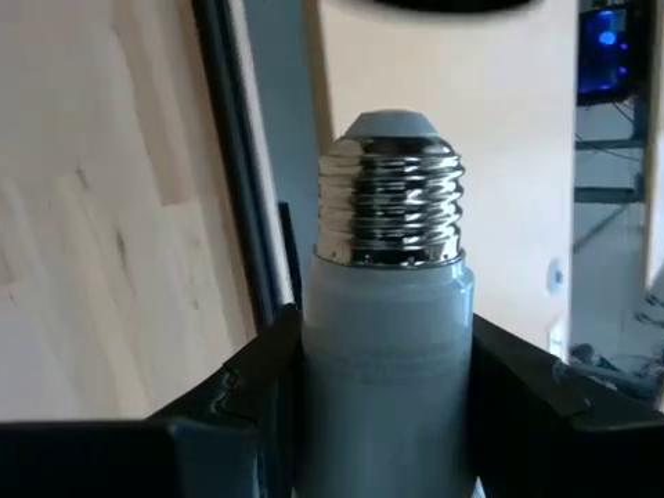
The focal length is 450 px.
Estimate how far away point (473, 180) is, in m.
0.65
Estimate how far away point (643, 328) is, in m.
3.28
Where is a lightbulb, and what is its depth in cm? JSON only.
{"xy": [388, 289], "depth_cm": 7.6}
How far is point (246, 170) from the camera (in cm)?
34.4
